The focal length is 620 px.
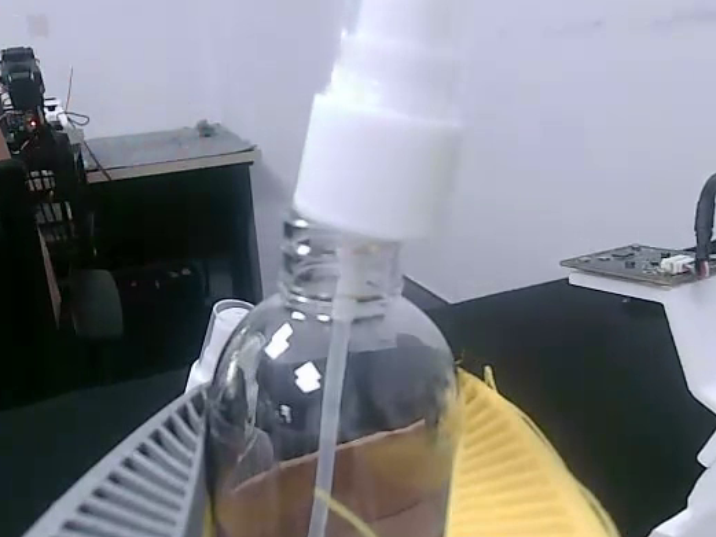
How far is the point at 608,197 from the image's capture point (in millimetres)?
1004

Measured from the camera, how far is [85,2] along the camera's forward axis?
67.04 inches

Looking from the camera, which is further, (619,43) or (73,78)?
(73,78)

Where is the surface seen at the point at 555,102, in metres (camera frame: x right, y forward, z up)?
(0.328, 1.059, 0.276)

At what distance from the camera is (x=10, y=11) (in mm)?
1687

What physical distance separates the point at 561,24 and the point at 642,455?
32.63 inches

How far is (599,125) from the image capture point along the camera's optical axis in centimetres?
99.2

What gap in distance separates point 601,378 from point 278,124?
4.801 ft

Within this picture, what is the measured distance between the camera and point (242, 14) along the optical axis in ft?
5.645

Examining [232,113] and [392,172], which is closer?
[392,172]

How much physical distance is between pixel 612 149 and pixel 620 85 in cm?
9.3

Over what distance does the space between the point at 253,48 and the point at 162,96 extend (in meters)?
0.309

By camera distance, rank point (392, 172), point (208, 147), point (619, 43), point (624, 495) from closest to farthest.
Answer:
point (392, 172) → point (624, 495) → point (619, 43) → point (208, 147)

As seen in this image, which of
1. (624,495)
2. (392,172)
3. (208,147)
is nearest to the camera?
(392,172)

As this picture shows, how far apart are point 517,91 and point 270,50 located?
0.843m

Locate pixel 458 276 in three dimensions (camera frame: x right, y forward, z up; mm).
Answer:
(224, 1408, -19)

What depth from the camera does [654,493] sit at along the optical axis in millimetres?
346

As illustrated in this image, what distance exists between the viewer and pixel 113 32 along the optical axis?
1738 millimetres

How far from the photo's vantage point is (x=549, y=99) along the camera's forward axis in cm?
107.0

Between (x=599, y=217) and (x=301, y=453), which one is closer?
(x=301, y=453)

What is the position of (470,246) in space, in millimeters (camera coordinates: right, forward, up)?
(239, 1342, 47)

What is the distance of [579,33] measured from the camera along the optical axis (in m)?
0.994

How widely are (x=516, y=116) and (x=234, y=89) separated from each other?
954mm
